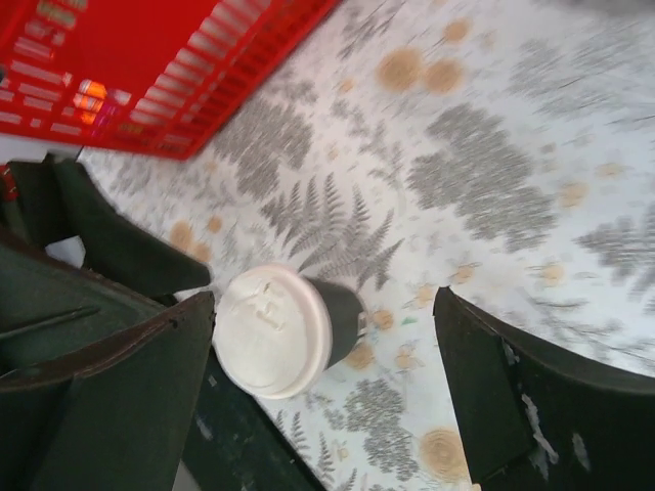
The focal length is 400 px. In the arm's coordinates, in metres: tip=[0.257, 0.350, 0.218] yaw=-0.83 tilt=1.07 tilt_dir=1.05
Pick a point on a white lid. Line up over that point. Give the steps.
White lid: at (271, 342)
Going straight down, the gripper lands at: (447, 299)
Error right in the picture ≈ -0.087 m
Error up in the picture ≈ -0.028 m
Picture right, in the arm's axes = (cos(yaw), sin(yaw)) = (cos(-0.83), sin(-0.83)) = (0.675, -0.738)
Picture up, in the arm's axes = (-sin(yaw), cos(yaw)) = (0.738, 0.675)
Move = error right · picture right + error up · picture up = -0.087 · (0.675, -0.738) + (-0.028) · (0.738, 0.675) = (-0.079, 0.045) m
Target = tip + move = (0.257, 0.350) + (-0.079, 0.045) = (0.178, 0.395) m
Length of the move = √((-0.079)² + 0.045²) = 0.091 m
Lined up to begin with (within 0.02 m)? 0.091 ≥ 0.02, so no
